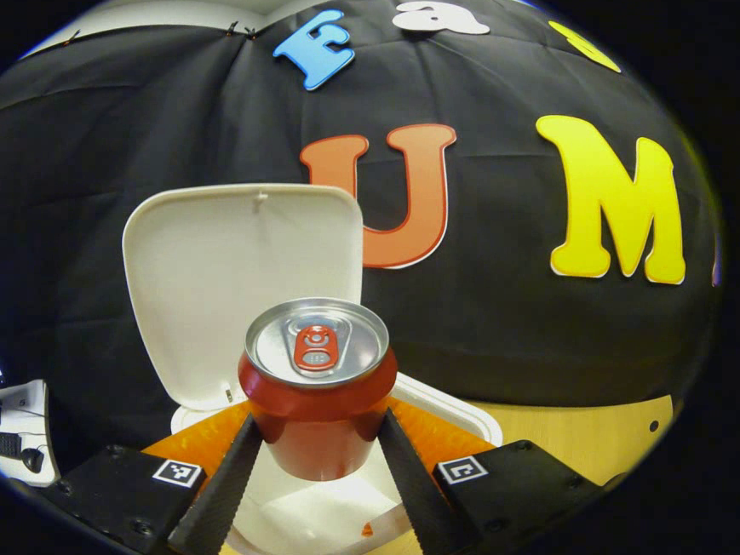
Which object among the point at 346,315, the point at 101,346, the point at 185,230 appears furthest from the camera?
the point at 101,346

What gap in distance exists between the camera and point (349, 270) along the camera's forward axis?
241mm

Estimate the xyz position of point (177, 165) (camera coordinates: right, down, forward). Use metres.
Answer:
(-0.447, -0.321, 0.486)

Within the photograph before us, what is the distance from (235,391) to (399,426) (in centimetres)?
14.5

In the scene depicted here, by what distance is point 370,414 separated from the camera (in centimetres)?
9.3

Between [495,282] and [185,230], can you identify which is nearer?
[185,230]

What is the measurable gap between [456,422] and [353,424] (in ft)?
0.456

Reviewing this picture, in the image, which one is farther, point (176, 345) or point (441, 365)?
point (441, 365)

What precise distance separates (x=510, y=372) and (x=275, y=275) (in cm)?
45.1

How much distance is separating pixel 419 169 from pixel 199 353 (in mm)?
425

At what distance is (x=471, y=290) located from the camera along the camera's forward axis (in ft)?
1.400

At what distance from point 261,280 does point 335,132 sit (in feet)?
1.412

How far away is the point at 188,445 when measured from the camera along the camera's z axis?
2.79 inches

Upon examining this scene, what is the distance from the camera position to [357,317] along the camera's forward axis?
4.27 inches

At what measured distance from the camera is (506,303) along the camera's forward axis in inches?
15.99

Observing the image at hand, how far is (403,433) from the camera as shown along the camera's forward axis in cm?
9.9

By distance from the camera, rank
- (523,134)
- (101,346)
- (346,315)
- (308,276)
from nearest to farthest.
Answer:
(346,315) → (308,276) → (523,134) → (101,346)

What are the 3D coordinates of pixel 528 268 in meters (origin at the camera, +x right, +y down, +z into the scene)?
(0.253, -0.019, 0.381)

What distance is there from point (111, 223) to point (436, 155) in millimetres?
701

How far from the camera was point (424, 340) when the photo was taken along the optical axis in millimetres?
473

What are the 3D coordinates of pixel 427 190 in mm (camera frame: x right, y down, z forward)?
(97, -161, 421)

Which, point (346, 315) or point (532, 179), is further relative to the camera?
point (532, 179)

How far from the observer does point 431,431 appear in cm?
10.0
